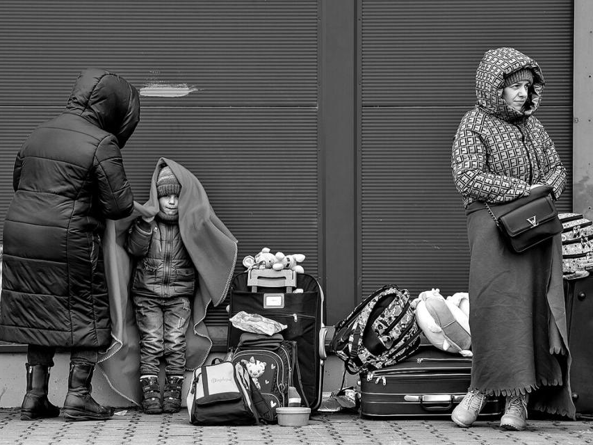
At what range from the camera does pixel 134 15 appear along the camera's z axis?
11938 millimetres

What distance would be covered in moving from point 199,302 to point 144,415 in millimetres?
1051

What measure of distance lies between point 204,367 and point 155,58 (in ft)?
8.86

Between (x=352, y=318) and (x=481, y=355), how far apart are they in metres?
1.19

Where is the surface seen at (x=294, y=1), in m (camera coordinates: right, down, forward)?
(-0.01, -1.49, 12.01)

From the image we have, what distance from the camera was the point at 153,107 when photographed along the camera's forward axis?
39.0 ft

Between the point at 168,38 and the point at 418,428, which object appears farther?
the point at 168,38

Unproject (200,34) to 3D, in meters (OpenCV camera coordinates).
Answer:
(-0.64, -1.26, 11.97)

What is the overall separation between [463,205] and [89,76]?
3.00 meters

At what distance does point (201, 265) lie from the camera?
1132 cm

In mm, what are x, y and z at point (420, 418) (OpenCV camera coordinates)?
(723, 1148, 10420)

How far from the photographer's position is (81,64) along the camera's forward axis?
1192 cm

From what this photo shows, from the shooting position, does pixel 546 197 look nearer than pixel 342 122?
Yes

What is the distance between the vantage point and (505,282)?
9723mm

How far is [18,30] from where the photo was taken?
11.9 m

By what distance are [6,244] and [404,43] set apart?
11.1ft

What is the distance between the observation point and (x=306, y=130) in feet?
39.3

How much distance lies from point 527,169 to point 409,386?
1.47 meters

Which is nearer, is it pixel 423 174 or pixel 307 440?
pixel 307 440

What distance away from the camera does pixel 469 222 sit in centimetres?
1009

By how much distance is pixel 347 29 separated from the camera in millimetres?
11930
